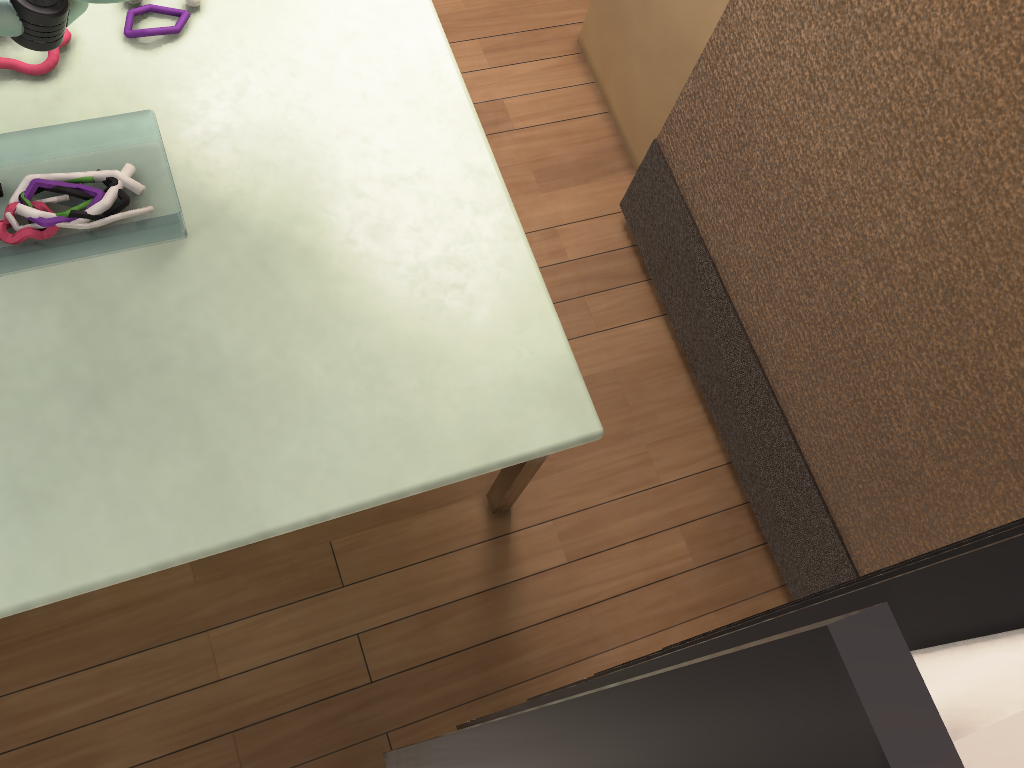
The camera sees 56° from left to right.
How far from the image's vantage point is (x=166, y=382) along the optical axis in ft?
5.708

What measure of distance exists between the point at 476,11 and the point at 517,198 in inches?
28.17

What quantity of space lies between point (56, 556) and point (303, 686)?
2.757 ft

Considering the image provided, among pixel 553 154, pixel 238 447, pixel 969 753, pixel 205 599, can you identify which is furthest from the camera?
pixel 553 154

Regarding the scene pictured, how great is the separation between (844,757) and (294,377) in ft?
5.334

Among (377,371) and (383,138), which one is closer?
(377,371)

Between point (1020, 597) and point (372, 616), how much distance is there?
2.097m

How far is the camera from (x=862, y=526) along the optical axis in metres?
2.161

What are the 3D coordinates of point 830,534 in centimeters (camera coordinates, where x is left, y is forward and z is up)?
(-76.0, 227.5, -35.9)

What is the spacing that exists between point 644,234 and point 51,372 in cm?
167.0

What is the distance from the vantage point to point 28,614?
221.5cm

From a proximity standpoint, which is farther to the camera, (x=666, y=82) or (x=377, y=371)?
(x=666, y=82)

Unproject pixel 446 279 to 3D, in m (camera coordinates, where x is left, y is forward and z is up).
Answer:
(0.132, 1.924, 0.211)

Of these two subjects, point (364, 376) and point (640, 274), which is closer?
point (364, 376)

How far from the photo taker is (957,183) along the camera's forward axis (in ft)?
5.412

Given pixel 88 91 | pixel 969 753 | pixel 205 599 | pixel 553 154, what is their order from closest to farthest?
pixel 969 753 < pixel 88 91 < pixel 205 599 < pixel 553 154

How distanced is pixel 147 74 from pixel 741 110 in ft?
4.261

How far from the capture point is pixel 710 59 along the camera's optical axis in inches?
88.70

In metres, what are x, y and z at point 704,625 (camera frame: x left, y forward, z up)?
(-0.505, 2.501, -0.633)

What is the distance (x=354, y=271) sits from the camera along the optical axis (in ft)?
6.210

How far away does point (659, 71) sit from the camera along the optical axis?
8.919ft

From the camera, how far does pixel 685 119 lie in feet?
7.956

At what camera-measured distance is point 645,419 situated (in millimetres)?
2692
